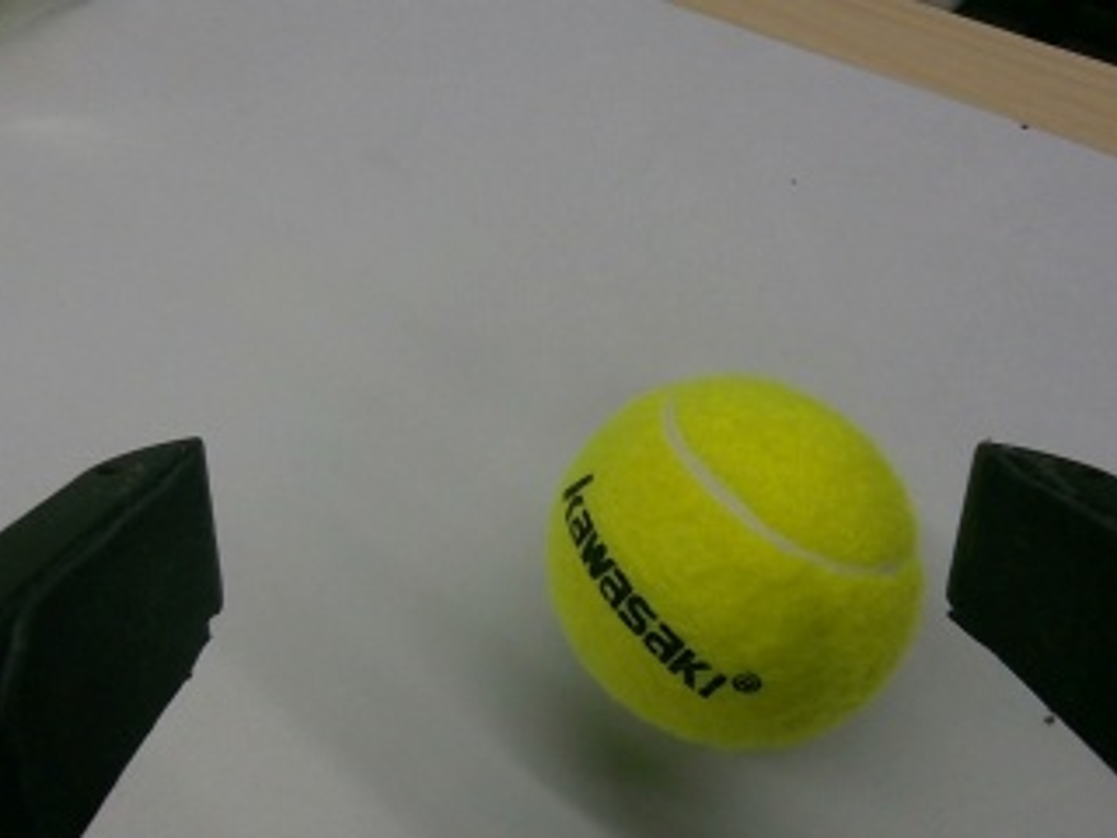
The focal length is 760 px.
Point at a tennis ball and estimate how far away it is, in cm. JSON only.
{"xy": [734, 563], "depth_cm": 11.4}
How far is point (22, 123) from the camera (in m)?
0.274
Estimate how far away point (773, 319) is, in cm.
21.5
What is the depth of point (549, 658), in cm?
16.7
